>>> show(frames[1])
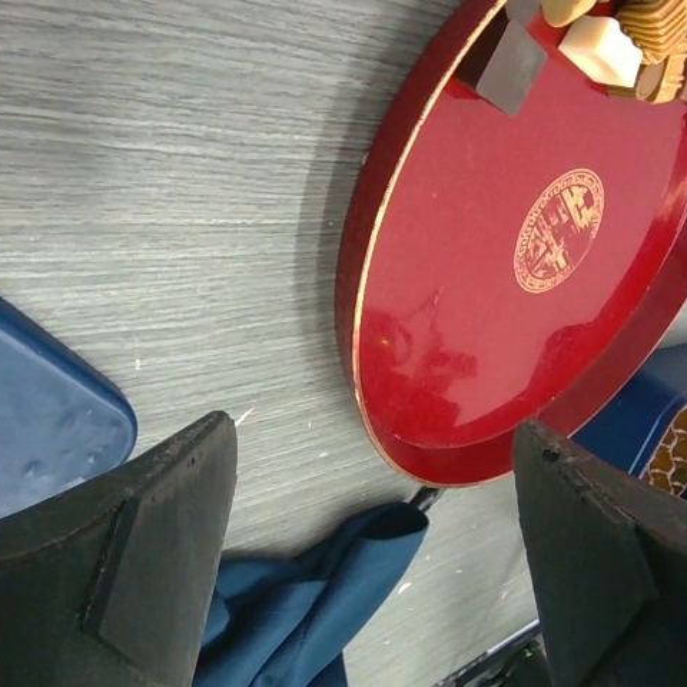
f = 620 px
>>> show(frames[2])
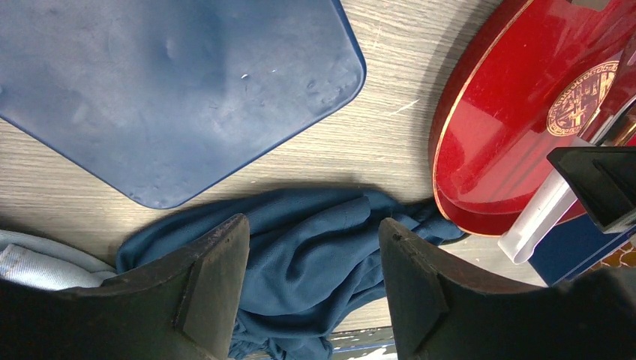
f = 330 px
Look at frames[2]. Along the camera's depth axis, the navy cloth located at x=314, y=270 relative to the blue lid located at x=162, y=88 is farther.
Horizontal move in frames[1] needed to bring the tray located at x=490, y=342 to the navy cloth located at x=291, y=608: left.
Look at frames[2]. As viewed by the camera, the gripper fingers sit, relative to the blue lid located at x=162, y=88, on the right.
